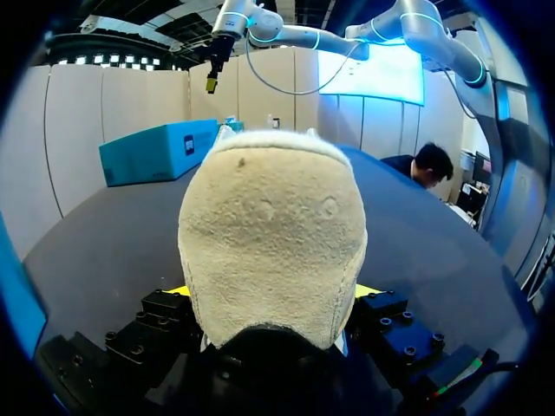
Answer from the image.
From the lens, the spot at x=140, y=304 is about 0.11m away.
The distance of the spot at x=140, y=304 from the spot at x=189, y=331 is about 0.10m.
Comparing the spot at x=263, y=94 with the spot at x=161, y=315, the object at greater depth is the spot at x=263, y=94.
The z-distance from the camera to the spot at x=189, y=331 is 0.06m.
